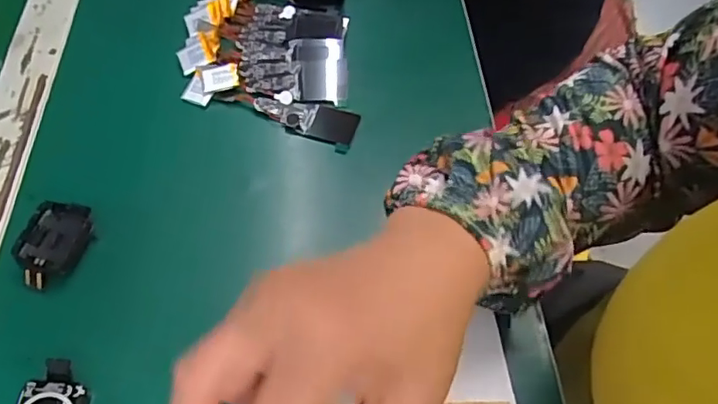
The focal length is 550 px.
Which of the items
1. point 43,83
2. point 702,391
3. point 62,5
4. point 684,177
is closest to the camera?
point 702,391

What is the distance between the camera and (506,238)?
0.246 meters

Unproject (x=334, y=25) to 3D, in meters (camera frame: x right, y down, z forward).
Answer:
(-0.019, -0.126, 0.396)

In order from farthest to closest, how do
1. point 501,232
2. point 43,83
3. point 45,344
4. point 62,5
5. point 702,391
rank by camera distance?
1. point 62,5
2. point 43,83
3. point 45,344
4. point 501,232
5. point 702,391

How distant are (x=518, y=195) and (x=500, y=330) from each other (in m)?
0.079

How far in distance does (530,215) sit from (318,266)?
96 mm

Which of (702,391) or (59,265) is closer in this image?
(702,391)

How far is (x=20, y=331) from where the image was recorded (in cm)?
27.0

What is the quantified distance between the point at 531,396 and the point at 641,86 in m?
0.167

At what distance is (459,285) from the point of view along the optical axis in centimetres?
23.1

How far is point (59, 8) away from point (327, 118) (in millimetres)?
237

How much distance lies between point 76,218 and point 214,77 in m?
0.133

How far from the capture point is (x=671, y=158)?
11.62 inches

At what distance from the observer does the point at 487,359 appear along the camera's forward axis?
286 mm

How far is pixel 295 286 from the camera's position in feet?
0.702

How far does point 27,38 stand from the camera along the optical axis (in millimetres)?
387

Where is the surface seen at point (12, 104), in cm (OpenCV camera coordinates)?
(-23.8, -6.7, 35.0)

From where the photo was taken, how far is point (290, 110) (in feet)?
1.194

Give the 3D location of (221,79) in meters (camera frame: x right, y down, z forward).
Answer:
(-0.094, -0.083, 0.365)

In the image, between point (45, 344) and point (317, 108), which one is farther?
point (317, 108)

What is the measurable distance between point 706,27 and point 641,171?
72mm

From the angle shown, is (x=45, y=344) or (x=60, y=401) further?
(x=45, y=344)

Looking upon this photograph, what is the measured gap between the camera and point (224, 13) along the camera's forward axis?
0.404 metres
